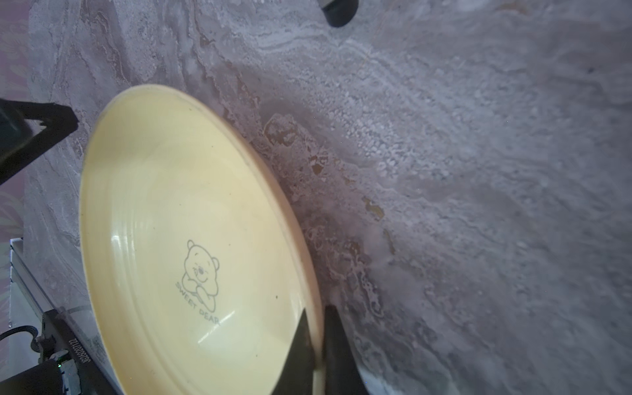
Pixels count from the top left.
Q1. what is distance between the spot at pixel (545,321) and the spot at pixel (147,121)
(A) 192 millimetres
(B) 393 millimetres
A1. A

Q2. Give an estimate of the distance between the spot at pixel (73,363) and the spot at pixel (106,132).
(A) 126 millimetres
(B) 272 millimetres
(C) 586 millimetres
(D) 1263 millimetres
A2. B

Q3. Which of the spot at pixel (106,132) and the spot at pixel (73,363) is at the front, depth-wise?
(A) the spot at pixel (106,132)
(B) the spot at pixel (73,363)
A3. A

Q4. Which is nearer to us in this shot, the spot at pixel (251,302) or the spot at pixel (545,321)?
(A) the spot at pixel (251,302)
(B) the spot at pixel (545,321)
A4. B

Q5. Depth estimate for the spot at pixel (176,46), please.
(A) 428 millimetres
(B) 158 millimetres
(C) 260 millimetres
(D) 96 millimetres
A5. B

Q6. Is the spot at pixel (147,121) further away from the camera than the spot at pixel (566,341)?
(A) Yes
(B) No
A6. A

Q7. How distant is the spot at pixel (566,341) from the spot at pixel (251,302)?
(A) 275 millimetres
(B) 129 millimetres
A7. B

